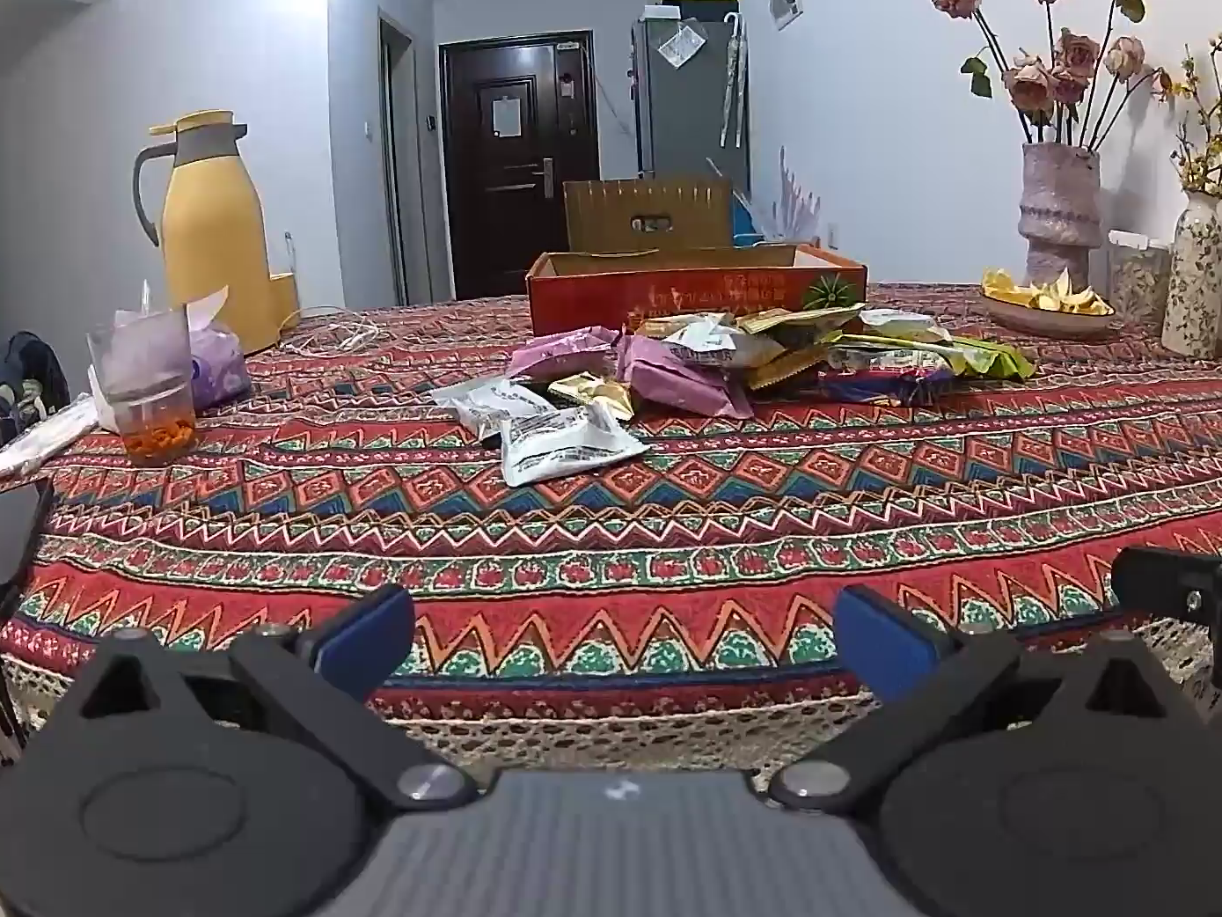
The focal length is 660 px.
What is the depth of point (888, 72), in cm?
151.1
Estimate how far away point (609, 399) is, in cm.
43.1
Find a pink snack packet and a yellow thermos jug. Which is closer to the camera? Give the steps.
Pink snack packet: pixel (647, 364), depth ≈ 42.8 cm
Yellow thermos jug: pixel (213, 222), depth ≈ 63.6 cm
Compare the depths: 42.8 < 63.6
Answer: pink snack packet
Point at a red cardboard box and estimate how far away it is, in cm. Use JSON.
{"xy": [574, 289], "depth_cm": 59.8}
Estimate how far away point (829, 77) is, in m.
1.941
